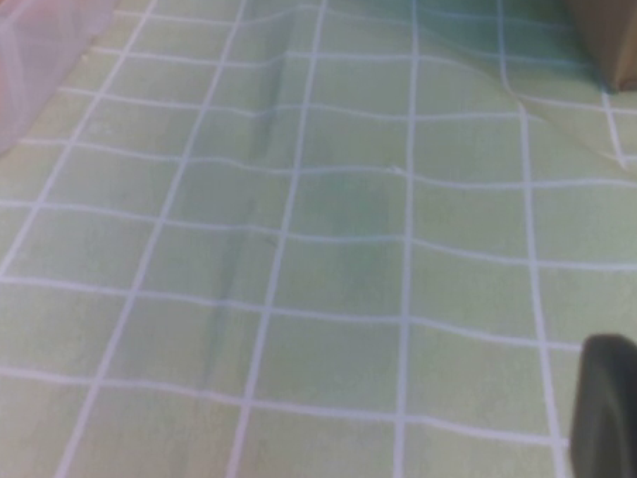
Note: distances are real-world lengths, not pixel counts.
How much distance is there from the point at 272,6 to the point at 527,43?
13.1cm

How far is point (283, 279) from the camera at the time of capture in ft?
0.976

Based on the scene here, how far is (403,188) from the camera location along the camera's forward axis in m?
0.336

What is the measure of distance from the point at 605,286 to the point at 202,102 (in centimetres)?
18.9

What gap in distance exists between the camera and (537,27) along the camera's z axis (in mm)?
433

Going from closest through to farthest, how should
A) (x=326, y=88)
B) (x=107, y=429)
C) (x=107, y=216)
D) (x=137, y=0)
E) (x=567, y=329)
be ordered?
1. (x=107, y=429)
2. (x=567, y=329)
3. (x=107, y=216)
4. (x=326, y=88)
5. (x=137, y=0)

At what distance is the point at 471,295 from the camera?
0.962 ft

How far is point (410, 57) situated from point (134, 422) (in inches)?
9.17

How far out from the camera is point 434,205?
329 millimetres

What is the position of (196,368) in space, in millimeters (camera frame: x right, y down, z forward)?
(-38, 41, 267)

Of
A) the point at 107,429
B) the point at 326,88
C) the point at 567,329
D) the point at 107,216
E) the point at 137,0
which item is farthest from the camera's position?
the point at 137,0

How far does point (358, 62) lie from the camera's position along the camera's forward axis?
401 mm

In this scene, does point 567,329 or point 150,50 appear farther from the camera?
point 150,50

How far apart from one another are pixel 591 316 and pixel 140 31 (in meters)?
0.262

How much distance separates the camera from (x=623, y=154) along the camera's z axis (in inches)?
14.06

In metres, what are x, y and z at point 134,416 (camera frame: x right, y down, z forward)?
(-0.054, 0.053, 0.252)

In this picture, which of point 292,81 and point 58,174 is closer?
point 58,174

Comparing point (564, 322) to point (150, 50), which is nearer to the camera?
point (564, 322)

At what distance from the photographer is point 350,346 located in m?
0.275

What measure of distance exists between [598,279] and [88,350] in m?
0.174

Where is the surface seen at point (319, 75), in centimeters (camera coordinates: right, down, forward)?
(0.0, -7.6, 39.4)

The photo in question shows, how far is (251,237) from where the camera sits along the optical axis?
313 millimetres

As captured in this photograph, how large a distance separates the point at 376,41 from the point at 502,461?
23.8cm
